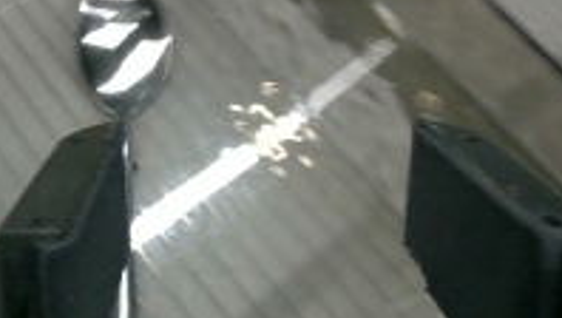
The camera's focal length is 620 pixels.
**Question:** Let me know the depth of the shiny metal spoon at 123,52. Answer in mm.
**Answer:** 225

**Question:** Please identify which of pixel 498,92 and pixel 305,117 is nearest the camera.
**Answer:** pixel 498,92

**Question:** Does pixel 157,44 sit beyond the 500 millimetres mark from the camera?
**Answer:** No.

**Question:** Less than 300 millimetres between the lens and pixel 219,271?
**Answer:** Yes.

**Question:** What's the as-the-crow-flies distance from pixel 208,69 to the shiny metal spoon at 123,52 in mm?
**Answer:** 41

**Question:** how far pixel 305,117 from pixel 157,44
Answer in mm.
**Answer:** 67

**Question:** How far back from the lens is pixel 208,69 in mm?
**Answer:** 254

